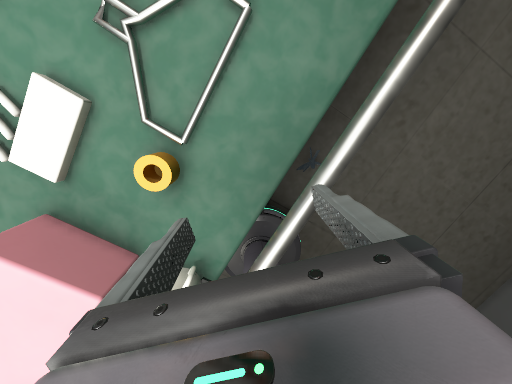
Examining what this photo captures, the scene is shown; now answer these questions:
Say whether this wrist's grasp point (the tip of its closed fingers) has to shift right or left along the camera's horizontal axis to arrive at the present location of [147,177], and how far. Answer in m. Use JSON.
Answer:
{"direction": "left", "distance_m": 0.206}

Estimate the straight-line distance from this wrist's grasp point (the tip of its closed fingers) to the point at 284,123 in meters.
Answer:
0.29

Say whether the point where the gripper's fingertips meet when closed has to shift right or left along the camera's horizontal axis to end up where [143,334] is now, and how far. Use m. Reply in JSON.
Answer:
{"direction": "left", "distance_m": 0.028}

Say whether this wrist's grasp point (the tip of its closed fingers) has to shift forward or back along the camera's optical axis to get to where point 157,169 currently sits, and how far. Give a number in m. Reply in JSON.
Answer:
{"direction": "forward", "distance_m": 0.254}

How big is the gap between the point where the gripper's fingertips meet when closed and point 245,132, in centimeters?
27.7

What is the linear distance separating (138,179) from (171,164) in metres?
0.07

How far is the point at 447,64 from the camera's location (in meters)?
1.05

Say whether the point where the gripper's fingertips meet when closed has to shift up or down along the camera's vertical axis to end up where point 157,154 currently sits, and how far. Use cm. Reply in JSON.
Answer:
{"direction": "up", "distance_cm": 9.1}

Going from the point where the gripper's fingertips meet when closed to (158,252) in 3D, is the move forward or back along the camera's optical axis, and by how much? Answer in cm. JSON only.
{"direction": "back", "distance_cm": 5.4}

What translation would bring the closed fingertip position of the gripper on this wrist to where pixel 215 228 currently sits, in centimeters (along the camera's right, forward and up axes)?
(-9.0, 29.9, -6.5)

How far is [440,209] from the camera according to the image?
1.28m

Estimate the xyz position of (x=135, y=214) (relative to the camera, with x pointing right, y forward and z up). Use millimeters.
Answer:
(-271, 467, -51)

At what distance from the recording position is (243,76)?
0.39m

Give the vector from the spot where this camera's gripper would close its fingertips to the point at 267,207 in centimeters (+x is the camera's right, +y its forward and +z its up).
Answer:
(6.2, 86.0, -5.8)

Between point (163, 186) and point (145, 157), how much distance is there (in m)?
0.06

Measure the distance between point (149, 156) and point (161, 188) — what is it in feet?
0.21

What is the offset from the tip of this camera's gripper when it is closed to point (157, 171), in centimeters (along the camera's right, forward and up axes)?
(-20.5, 25.6, 6.3)

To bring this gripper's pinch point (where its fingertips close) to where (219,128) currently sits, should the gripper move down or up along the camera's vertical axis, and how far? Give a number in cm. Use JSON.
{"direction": "up", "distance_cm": 14.8}

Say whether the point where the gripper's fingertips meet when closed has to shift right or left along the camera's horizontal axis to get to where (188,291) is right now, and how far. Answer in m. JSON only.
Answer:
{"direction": "left", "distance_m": 0.019}

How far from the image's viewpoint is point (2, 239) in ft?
1.19
